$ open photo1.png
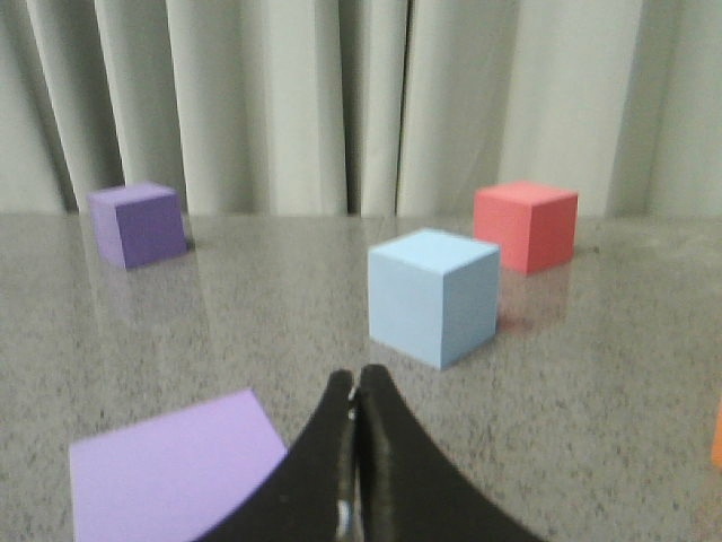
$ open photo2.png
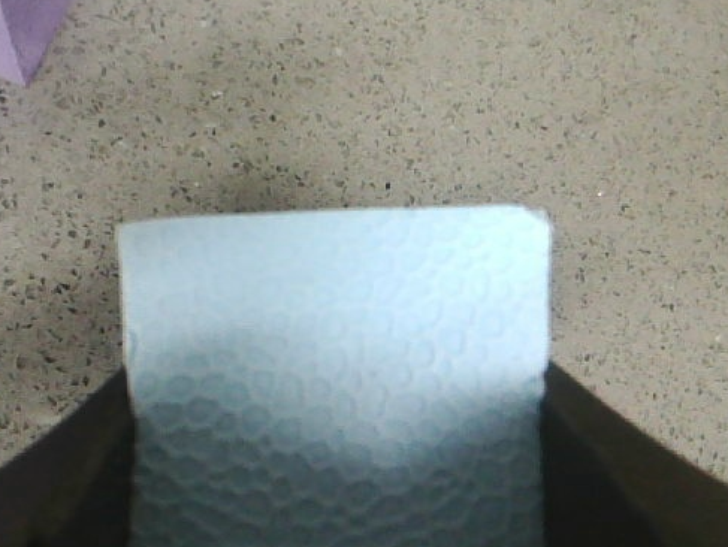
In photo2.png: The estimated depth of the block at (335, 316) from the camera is 9.9 centimetres.
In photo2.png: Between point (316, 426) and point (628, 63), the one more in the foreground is point (316, 426).
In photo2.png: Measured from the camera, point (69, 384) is 21.3 centimetres away.
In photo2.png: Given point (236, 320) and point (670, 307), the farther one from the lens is point (670, 307).
